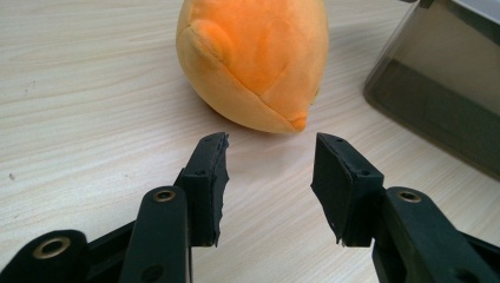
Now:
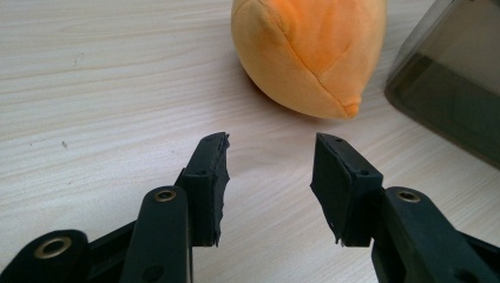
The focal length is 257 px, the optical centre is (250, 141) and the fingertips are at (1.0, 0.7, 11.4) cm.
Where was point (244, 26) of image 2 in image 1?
[184, 52]
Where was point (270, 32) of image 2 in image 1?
[205, 58]
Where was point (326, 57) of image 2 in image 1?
[265, 77]
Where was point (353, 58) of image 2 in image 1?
[292, 76]
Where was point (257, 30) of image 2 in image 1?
[193, 56]
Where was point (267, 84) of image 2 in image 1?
[215, 104]
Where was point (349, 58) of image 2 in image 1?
[288, 76]
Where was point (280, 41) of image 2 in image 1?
[216, 66]
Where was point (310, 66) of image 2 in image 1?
[250, 87]
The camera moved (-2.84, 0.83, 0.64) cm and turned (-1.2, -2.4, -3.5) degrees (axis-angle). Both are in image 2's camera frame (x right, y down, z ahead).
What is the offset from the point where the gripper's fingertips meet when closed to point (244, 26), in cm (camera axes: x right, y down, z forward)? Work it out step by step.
Same point in image 1: (184, 52)
Lens distortion: small
Corrected for the turn = (184, 52) rotated by (1.2, 2.4, 3.5) degrees = (201, 43)
Parallax in x = 201 - 244 = -43 px
Pixels from centre = 201 - 250 = -49 px
Depth = (focal length * move right - pixels from centre * move ahead) / parallax = (257 * (-2.84) - (-49) * 0.64) / (-43) = (-729.88 - (-31.36)) / (-43) = -698.52 / (-43) = 16.2 cm
Right of the camera = (x - centre x) * depth / focal length = (244 - 250) * 16.2 / 257 = -0.4 cm
Down from the camera = (y - centre y) * depth / focal length = (26 - 141) * 16.2 / 257 = -7.2 cm
Offset = (right, down, depth) - fingertips = (-0.4, -7.2, 16.2) - (1.0, 0.7, 11.4) = (-1.4, -7.9, 4.8) cm
Between the fingers? no
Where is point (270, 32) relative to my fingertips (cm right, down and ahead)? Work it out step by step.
Same point in image 1: (205, 58)
Lens distortion: small
Corrected for the turn = (205, 58) rotated by (1.2, 2.4, 3.5) degrees = (221, 50)
Parallax in x = 221 - 270 = -49 px
Pixels from centre = 221 - 250 = -29 px
Depth = (focal length * move right - pixels from centre * move ahead) / parallax = (257 * (-2.84) - (-29) * 0.64) / (-49) = (-729.88 - (-18.56)) / (-49) = -711.32 / (-49) = 14.5 cm
Right of the camera = (x - centre x) * depth / focal length = (270 - 250) * 14.5 / 257 = 1.1 cm
Down from the camera = (y - centre y) * depth / focal length = (32 - 141) * 14.5 / 257 = -6.1 cm
Offset = (right, down, depth) - fingertips = (1.1, -6.1, 14.5) - (1.0, 0.7, 11.4) = (0.1, -6.8, 3.1) cm
Between the fingers? no
